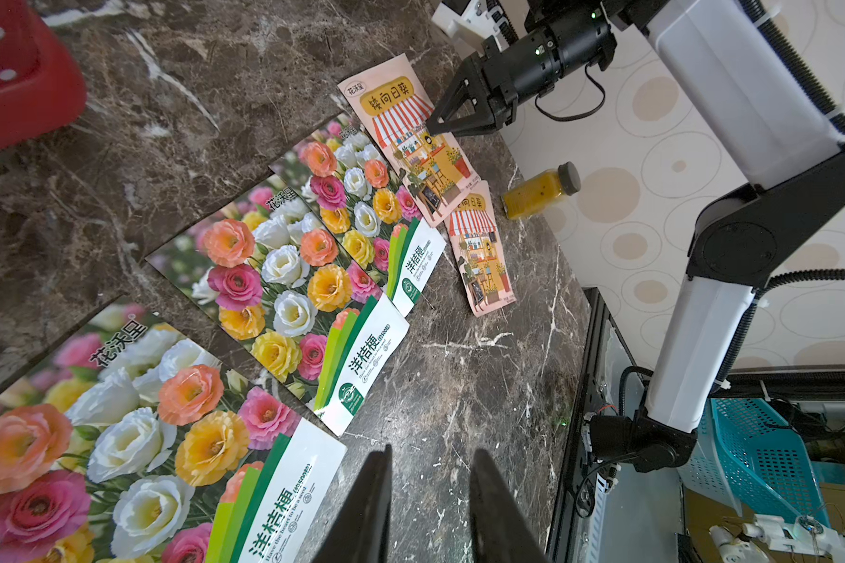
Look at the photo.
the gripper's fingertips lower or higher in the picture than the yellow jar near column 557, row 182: Lower
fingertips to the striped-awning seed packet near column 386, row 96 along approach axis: 36 centimeters
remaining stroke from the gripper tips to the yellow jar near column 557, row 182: 40 centimeters
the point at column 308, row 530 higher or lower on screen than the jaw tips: Lower
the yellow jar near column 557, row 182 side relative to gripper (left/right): Right
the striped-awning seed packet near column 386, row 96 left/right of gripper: Left
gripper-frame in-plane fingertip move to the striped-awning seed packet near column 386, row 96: 5 centimeters to the left; 10 centimeters up
